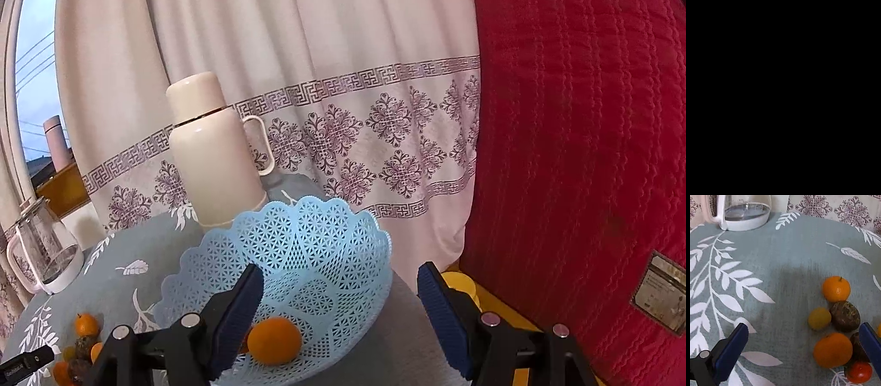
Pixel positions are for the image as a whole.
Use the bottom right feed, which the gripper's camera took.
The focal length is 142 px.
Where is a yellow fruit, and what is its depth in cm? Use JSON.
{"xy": [819, 319], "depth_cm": 15.6}
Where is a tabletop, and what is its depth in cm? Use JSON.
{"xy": [781, 254], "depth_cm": 26.0}
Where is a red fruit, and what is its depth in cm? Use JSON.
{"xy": [859, 371], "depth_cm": 11.2}
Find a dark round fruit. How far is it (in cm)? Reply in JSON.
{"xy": [846, 316], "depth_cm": 16.1}
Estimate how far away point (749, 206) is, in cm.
31.3
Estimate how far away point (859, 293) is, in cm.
21.7
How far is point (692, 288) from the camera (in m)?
0.169
